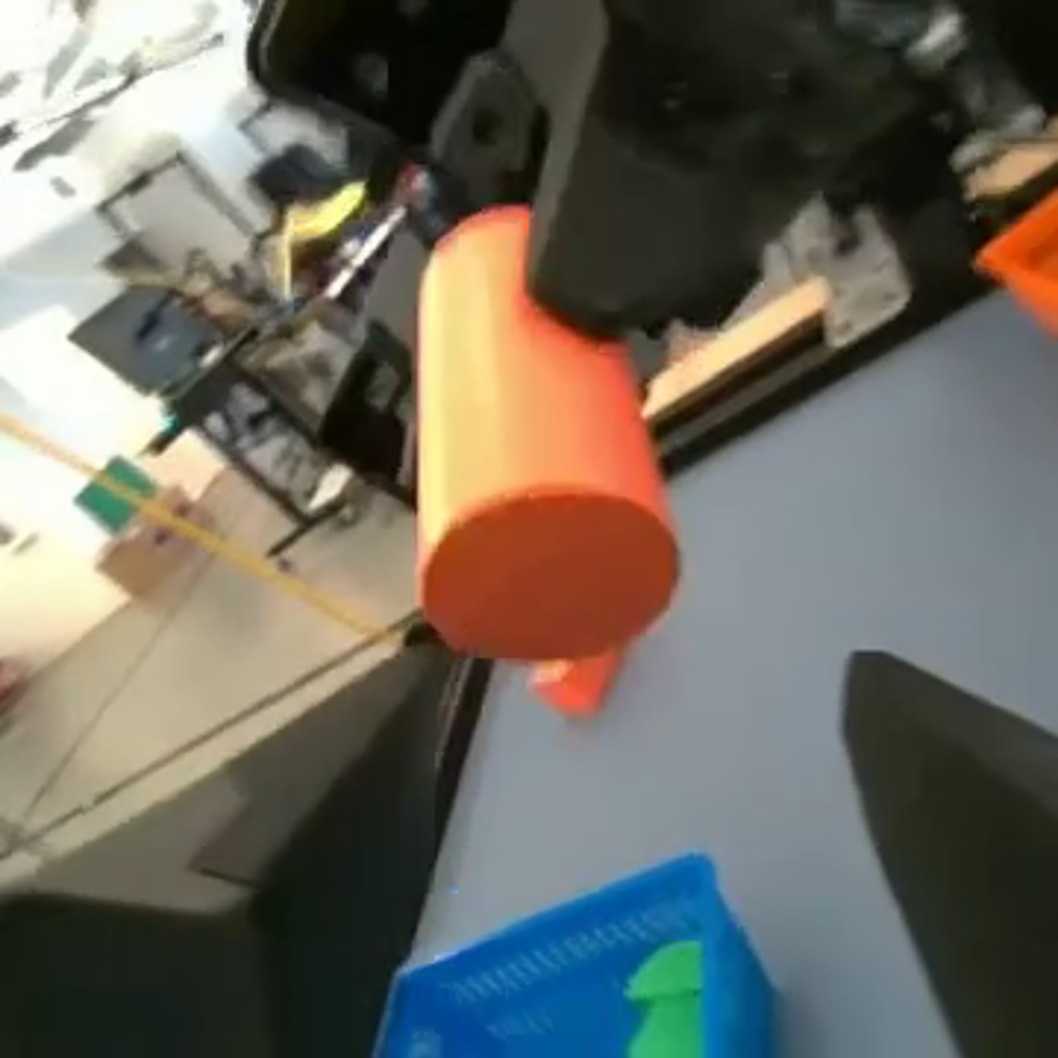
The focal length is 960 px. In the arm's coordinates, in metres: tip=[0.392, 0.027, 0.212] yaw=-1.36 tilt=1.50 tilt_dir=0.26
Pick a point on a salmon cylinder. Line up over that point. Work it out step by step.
Salmon cylinder: at (548, 559)
Where the gripper would land: (648, 704)
Gap right in the picture ~ 0.001 m
Gap up in the picture ~ 0.006 m
Picture right, in the arm's axes = (cos(yaw), sin(yaw)) = (cos(-1.36), sin(-1.36)) = (0.209, -0.978)
Picture up, in the arm's axes = (-sin(yaw), cos(yaw)) = (0.978, 0.209)
Move = gap right * picture right + gap up * picture up = 0.001 * (0.209, -0.978) + 0.006 * (0.978, 0.209) = (0.006, 0.000) m
Target = tip + move = (0.392, 0.027) + (0.006, 0.000) = (0.398, 0.027) m
Distance to move = sqrt(0.006**2 + 0.000**2) = 0.006 m
Lined up to begin with (within 0.02 m)? 0.006 < 0.02, so yes
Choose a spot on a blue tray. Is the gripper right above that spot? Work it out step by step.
Blue tray: at (515, 997)
Where the gripper would land: (648, 704)
Gap right in the picture ~ -0.182 m
Gap up in the picture ~ 0.168 m (as if seen from straight overhead; perspective puts the point's pixel below the landing spot)
Picture right, in the arm's axes = (cos(yaw), sin(yaw)) = (cos(-1.36), sin(-1.36)) = (0.209, -0.978)
Picture up, in the arm's axes = (-sin(yaw), cos(yaw)) = (0.978, 0.209)
Move = gap right * picture right + gap up * picture up = -0.182 * (0.209, -0.978) + 0.168 * (0.978, 0.209) = (0.126, 0.213) m
Target = tip + move = (0.392, 0.027) + (0.126, 0.213) = (0.518, 0.240) m
Distance to move = sqrt(0.126**2 + 0.213**2) = 0.247 m
Lined up (within 0.02 m)? 0.247 >= 0.02, so no
